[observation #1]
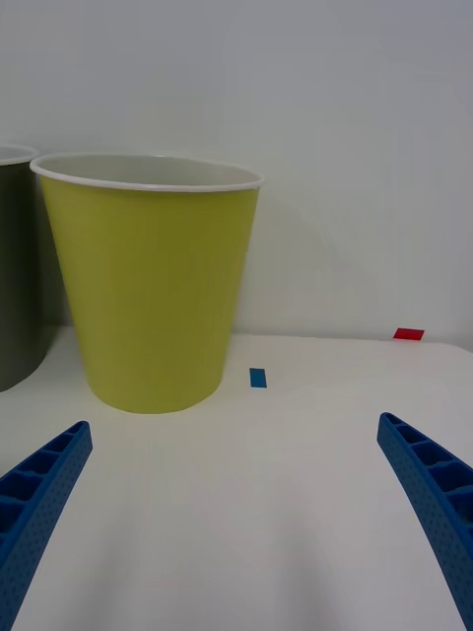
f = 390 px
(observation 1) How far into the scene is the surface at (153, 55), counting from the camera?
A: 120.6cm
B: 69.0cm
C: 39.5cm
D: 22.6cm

C: 39.5cm

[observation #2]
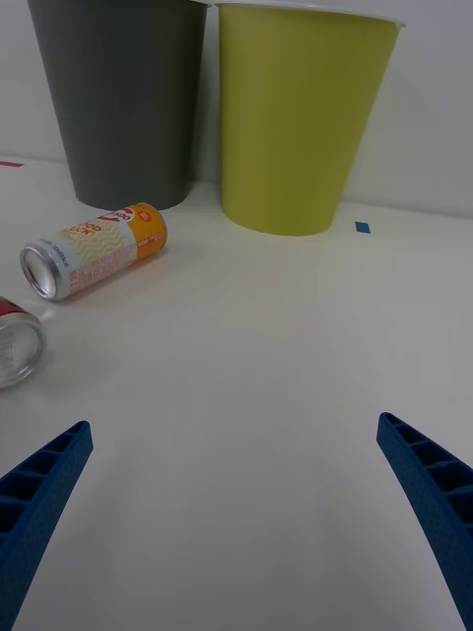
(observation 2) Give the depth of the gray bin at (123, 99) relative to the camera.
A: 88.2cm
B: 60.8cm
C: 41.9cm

C: 41.9cm

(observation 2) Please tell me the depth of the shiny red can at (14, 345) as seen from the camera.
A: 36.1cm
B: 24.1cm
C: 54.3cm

B: 24.1cm

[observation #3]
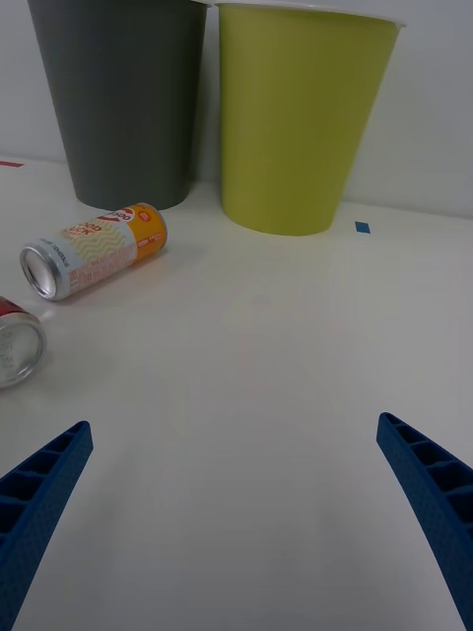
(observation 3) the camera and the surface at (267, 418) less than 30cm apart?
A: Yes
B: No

A: Yes

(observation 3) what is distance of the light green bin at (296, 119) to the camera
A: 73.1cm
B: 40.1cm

B: 40.1cm

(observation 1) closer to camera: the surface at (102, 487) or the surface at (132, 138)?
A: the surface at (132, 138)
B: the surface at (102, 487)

B: the surface at (102, 487)

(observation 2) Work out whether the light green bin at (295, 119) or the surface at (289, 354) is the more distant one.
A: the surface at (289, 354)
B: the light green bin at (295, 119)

B: the light green bin at (295, 119)

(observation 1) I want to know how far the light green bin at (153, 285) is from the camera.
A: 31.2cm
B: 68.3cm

A: 31.2cm

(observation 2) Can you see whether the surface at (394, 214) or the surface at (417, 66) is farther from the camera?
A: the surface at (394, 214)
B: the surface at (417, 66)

A: the surface at (394, 214)

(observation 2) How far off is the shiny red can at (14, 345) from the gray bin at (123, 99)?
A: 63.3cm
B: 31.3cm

B: 31.3cm

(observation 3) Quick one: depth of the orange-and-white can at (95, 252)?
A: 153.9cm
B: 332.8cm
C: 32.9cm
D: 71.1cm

C: 32.9cm

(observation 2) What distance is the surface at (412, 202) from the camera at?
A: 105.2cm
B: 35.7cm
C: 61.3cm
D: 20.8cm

C: 61.3cm

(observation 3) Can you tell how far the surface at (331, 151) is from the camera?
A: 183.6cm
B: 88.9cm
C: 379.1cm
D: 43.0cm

D: 43.0cm

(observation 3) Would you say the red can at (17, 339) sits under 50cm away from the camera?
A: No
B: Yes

B: Yes

